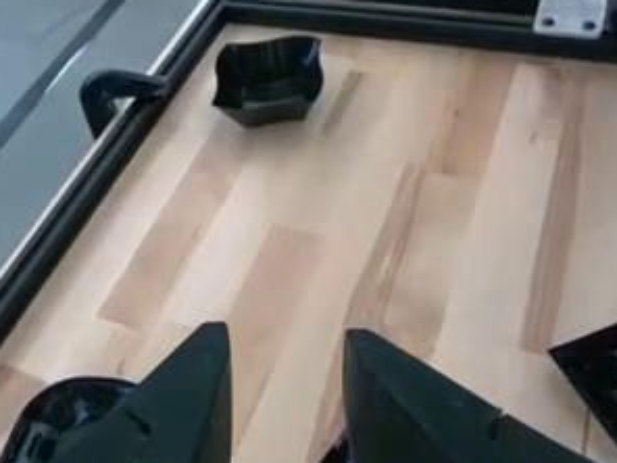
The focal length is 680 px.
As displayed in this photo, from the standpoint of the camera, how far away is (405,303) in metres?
0.439

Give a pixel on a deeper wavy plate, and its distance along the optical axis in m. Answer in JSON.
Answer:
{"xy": [267, 78], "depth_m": 0.568}

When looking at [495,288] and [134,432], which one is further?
[495,288]

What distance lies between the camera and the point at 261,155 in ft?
1.762

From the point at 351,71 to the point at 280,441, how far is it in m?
0.335

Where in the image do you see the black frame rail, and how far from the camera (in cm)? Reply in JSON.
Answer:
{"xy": [80, 211], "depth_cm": 50.5}

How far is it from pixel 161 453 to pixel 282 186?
45.3 cm

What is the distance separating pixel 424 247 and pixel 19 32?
223.5cm

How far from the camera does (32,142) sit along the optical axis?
1.892 metres

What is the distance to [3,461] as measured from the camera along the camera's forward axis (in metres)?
0.364

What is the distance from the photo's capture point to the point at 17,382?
1.381 feet

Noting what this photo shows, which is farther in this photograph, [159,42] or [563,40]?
[159,42]

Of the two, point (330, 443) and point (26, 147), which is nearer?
point (330, 443)

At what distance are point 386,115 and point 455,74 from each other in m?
0.074

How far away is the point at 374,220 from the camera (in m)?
0.486

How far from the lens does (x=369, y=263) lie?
46.2cm

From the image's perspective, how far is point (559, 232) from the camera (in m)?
0.464

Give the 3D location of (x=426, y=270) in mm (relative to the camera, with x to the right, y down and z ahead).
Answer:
(76, 25, 454)

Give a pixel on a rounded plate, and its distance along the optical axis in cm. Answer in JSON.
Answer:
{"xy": [59, 424], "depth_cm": 37.8}

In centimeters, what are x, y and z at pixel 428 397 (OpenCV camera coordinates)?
(1.4, 2.0, 8.2)
